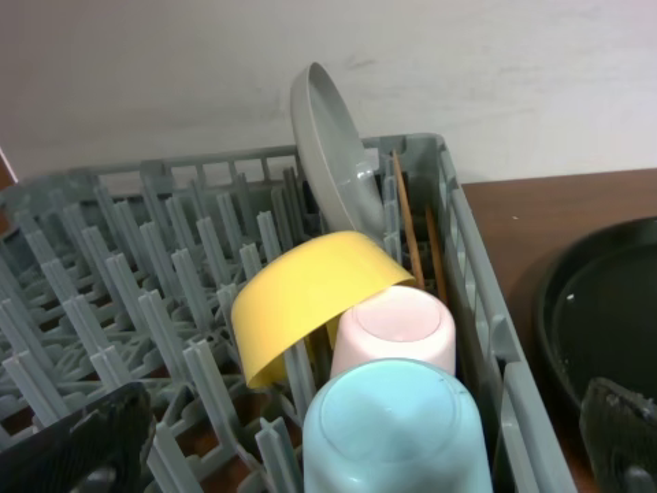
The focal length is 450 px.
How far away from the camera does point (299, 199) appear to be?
1.736ft

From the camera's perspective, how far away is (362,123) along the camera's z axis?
0.583 metres

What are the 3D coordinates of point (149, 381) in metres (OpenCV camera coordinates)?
(-0.131, 0.099, 0.340)

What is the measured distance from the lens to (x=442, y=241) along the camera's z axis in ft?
1.420

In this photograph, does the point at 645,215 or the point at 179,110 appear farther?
the point at 179,110

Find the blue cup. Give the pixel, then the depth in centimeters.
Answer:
(390, 432), 12.5 centimeters

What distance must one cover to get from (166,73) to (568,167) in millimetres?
543

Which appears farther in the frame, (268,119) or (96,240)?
(268,119)

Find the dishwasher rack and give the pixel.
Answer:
(97, 275)

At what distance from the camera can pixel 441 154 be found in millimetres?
426

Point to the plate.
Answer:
[336, 165]

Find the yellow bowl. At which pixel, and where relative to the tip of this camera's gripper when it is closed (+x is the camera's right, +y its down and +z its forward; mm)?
(303,293), offset (-20, -10, 131)

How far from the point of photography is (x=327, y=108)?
416 millimetres

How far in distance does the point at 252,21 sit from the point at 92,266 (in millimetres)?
336

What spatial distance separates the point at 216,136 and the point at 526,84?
409 millimetres

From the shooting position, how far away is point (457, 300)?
33.4cm

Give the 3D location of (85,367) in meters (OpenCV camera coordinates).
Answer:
(-0.189, 0.095, 0.365)

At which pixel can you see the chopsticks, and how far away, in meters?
[408,222], 0.445 meters

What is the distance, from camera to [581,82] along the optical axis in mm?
518

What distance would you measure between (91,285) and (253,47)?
13.16 inches

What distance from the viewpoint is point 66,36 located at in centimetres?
58.6

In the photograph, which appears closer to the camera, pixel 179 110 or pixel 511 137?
pixel 511 137
